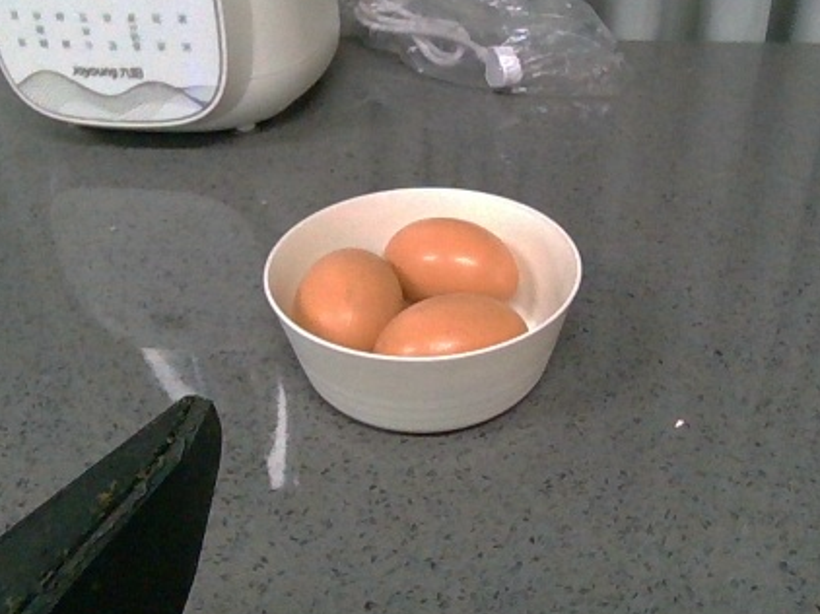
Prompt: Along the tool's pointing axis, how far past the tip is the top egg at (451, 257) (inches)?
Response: ~7.5 inches

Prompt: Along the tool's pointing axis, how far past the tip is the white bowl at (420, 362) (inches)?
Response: ~4.6 inches

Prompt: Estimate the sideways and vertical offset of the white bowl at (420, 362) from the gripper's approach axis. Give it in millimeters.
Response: 19 millimeters to the left / 83 millimeters down

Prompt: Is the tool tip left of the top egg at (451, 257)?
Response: No

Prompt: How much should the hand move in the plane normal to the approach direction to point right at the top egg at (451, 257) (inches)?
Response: 0.4 inches to the left / 3.5 inches down

